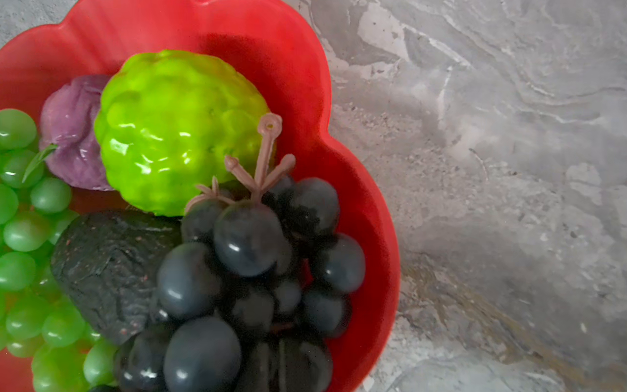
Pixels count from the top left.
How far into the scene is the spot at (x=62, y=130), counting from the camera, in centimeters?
13.7 centimeters
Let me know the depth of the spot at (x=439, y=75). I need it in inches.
6.7 inches
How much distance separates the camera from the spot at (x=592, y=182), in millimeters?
153 millimeters
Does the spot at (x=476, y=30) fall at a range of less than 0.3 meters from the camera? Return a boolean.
True
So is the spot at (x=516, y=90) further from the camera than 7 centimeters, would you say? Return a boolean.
True
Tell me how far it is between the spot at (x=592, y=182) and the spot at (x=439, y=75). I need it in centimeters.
7.5 centimeters
